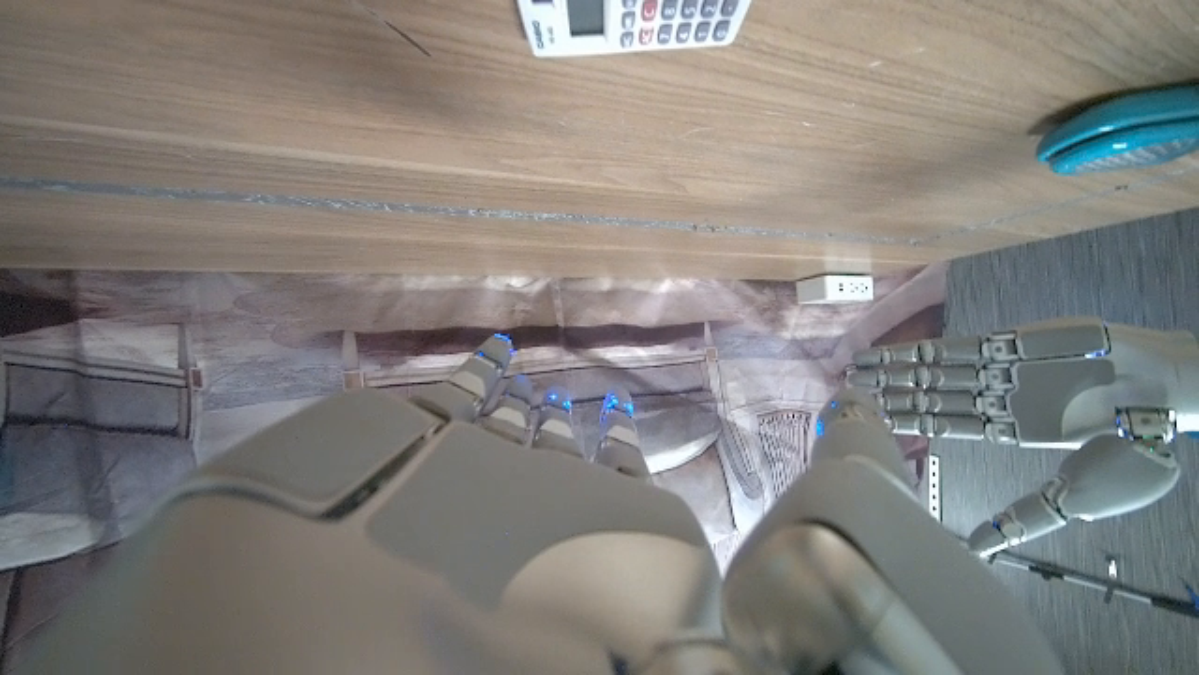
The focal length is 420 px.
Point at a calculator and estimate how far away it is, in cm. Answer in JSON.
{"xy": [572, 27], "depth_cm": 15.9}
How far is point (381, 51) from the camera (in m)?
0.175
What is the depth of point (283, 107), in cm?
20.6
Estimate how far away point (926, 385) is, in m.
0.358
